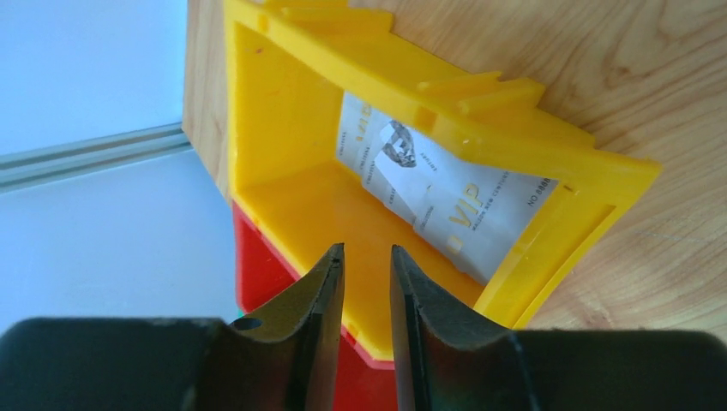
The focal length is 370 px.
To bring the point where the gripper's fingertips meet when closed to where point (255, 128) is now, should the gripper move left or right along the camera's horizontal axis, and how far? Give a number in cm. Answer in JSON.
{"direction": "left", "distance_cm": 6.3}

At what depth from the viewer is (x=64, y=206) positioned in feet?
1.47

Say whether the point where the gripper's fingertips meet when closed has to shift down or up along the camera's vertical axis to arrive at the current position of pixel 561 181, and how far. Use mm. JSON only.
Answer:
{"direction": "up", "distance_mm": 26}

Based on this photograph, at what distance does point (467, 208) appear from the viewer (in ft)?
0.63

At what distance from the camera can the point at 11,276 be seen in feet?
1.28

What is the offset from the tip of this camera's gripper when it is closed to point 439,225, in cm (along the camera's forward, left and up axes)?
(6.0, -4.0, 0.8)

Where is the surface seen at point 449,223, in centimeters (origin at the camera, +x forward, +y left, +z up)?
(20.4, -4.4, -0.8)

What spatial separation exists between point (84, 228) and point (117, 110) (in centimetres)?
14.9

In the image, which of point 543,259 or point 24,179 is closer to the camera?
point 543,259

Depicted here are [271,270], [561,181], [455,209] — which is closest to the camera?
[561,181]

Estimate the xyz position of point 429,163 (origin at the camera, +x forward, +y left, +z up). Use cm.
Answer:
(20.0, -3.2, 2.5)

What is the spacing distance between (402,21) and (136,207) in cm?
44.3

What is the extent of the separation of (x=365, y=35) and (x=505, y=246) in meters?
0.12

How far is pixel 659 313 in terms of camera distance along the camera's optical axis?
152 mm

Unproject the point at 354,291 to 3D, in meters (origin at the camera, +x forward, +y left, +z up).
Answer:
(0.190, 0.008, -0.042)

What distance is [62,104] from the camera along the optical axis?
0.41m

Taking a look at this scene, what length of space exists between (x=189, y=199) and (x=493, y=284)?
1.562 feet

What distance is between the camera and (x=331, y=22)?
164 mm

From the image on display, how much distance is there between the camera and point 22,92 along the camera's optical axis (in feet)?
1.22

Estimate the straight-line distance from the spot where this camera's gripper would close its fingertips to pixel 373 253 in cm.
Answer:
6.2

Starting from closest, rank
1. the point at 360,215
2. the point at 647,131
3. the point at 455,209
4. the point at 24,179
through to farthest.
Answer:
the point at 647,131, the point at 455,209, the point at 360,215, the point at 24,179

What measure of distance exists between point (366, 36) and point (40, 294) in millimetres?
448

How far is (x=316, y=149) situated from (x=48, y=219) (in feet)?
1.30

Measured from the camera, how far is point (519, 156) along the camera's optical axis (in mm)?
105

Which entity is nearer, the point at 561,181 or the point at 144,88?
the point at 561,181

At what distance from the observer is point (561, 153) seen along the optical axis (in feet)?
0.35
